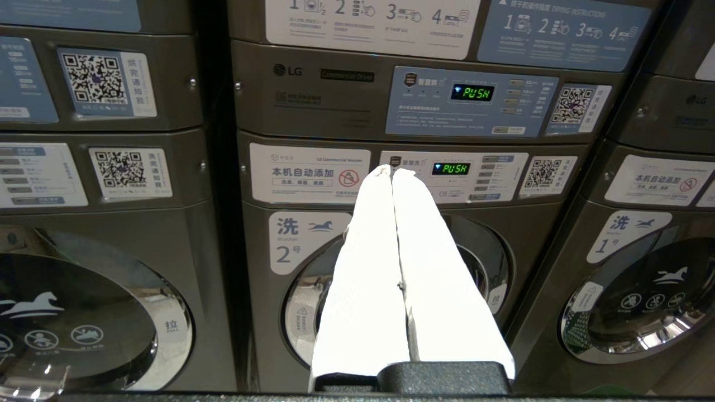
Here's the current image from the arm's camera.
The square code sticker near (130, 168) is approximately 10.2 centimeters in width.
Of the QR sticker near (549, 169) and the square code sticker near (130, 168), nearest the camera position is the square code sticker.
